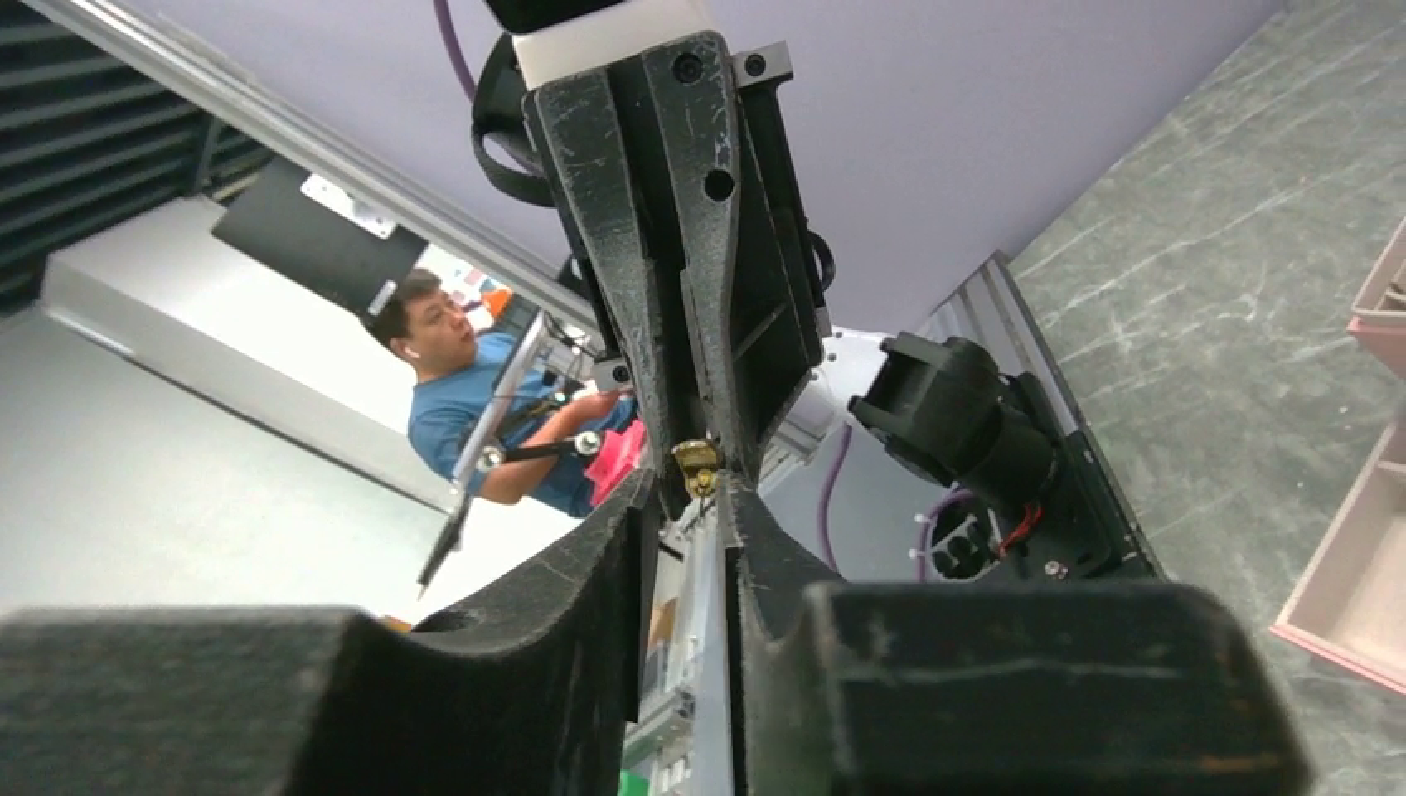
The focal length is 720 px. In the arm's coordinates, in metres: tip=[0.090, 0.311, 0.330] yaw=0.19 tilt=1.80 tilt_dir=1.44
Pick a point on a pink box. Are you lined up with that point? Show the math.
Pink box: pixel (1345, 609)
Where the gripper would land if lowered straight down: below the picture
Error right in the picture ≈ 0.051 m
Error up in the picture ≈ 0.112 m
Picture right, in the arm's axes = (cos(yaw), sin(yaw)) = (cos(0.19), sin(0.19)) = (0.982, 0.189)
Picture up, in the arm's axes = (-sin(yaw), cos(yaw)) = (-0.189, 0.982)
Move = error right × picture right + error up × picture up = 0.051 × (0.982, 0.189) + 0.112 × (-0.189, 0.982) = (0.029, 0.120) m
Goal = tip + move = (0.090, 0.311) + (0.029, 0.120) = (0.119, 0.431) m
Distance to move = √(0.029² + 0.120²) = 0.123 m
Lined up (within 0.02 m)? 0.123 ≥ 0.02, so no
